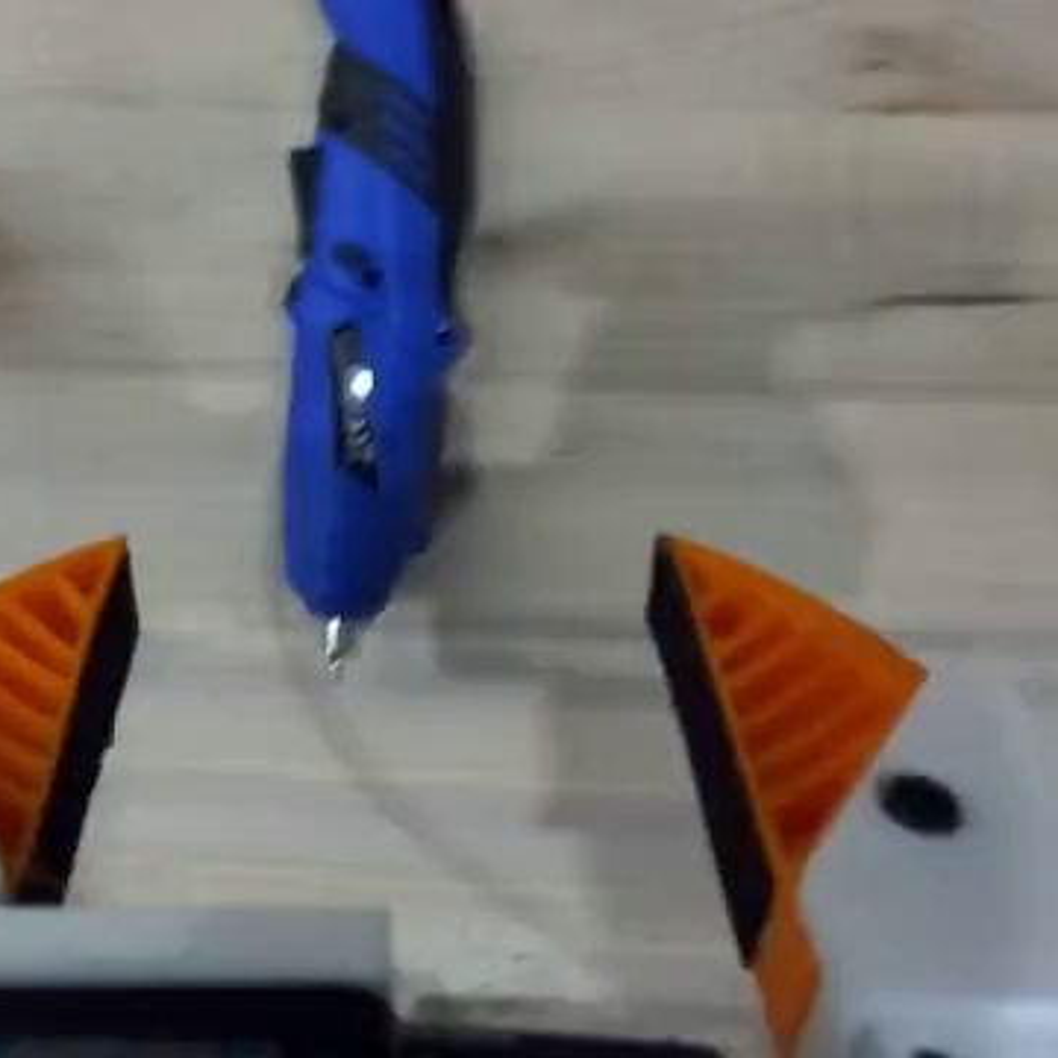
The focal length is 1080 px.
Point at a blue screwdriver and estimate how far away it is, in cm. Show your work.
Position in the image: (374, 310)
Opposite edges: (288, 327), (458, 334)
Size in the image = sqrt((458 - 288)^2 + (334 - 327)^2) = 170 px
Actual size ≈ 5.3 cm
Distance = focal length * actual size / size in the image = 1080 * 5.3 / 170 = 33.7 cm
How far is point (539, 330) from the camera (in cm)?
36.1
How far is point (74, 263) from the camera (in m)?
0.37
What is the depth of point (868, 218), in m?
0.35
